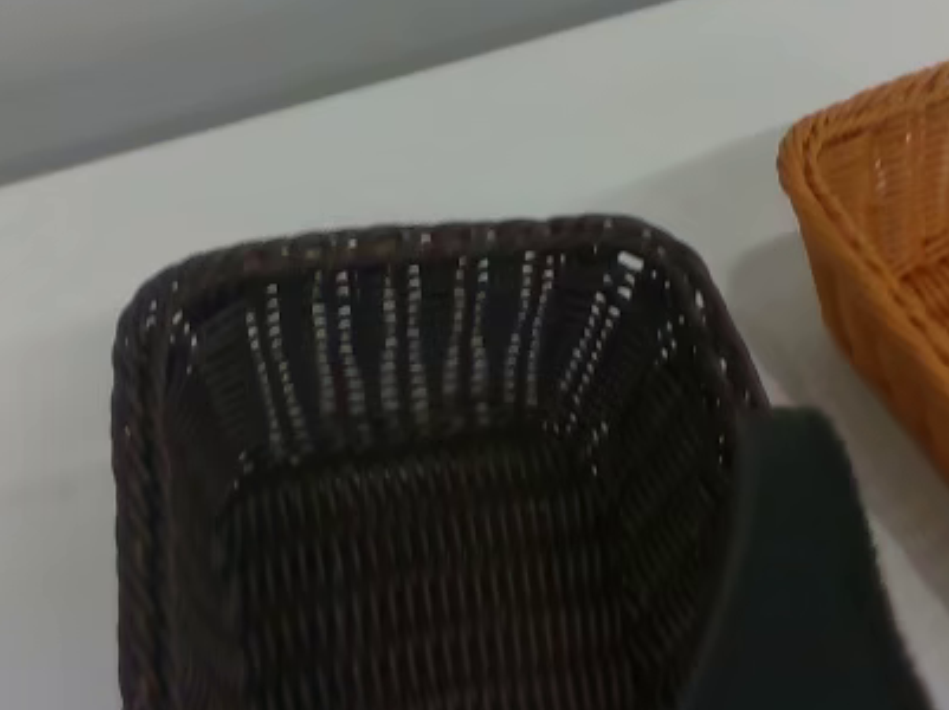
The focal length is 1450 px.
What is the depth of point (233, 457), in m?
0.533
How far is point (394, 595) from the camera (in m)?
0.514
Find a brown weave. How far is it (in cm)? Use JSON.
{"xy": [422, 460], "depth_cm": 55.3}
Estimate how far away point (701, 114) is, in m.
0.719
